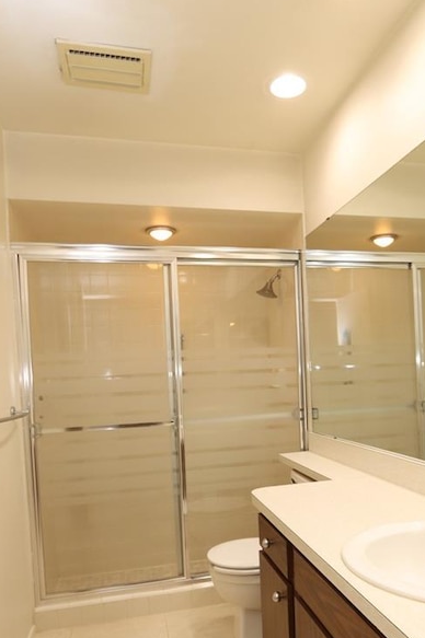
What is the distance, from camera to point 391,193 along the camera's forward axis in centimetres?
199

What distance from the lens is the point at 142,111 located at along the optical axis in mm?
2525

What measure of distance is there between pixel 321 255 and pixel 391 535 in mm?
1788

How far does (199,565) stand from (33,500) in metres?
1.08

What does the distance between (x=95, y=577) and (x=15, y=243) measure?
1.99 m

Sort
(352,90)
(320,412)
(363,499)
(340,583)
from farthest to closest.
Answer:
(320,412) > (352,90) > (363,499) > (340,583)

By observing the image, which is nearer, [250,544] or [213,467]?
[250,544]

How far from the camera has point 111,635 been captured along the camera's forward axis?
241 centimetres

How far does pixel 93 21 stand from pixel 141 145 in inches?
36.3

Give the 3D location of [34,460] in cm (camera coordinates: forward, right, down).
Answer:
(278, -100, 81)

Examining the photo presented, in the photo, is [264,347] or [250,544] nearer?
[250,544]

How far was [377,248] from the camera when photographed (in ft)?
7.14

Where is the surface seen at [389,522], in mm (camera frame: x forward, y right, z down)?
(1336, 528, 609)

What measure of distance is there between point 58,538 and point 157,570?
63cm

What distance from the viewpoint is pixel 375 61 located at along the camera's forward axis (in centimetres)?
210

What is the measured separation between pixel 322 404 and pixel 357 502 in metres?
1.14

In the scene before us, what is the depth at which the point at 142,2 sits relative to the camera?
1853 mm

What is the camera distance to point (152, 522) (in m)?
2.95

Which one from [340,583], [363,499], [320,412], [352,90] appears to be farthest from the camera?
[320,412]

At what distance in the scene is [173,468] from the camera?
9.78 feet

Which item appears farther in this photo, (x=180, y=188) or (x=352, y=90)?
(x=180, y=188)

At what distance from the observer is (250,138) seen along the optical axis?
2807 mm

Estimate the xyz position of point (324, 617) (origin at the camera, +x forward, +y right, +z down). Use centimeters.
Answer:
(110, 28, 75)
